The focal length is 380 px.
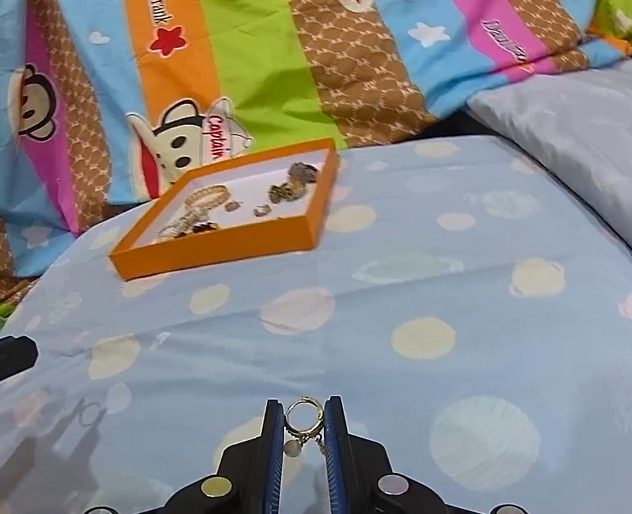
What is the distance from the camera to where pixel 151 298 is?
311 millimetres

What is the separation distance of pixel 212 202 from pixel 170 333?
215 millimetres

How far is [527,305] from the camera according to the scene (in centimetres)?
19.6

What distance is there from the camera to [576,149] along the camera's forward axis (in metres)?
0.277

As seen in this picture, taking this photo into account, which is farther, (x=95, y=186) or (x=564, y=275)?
(x=95, y=186)

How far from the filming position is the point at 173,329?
263mm

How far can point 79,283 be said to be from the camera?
395 mm

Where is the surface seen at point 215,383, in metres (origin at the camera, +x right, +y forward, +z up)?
(-0.059, 0.211, -0.073)

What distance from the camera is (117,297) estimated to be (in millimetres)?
335

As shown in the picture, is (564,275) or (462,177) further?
(462,177)

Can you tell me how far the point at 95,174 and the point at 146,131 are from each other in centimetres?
15.6

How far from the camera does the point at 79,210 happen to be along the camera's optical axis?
2.100 ft

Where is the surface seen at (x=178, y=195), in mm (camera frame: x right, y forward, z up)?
(-176, 474, 84)

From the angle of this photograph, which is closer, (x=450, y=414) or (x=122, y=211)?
(x=450, y=414)

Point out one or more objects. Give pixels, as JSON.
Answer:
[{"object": "small gold hoop earring", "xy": [303, 418]}]

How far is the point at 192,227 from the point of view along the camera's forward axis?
41.3cm

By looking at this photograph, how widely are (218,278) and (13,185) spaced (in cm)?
59.5

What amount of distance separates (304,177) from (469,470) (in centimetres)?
34.8
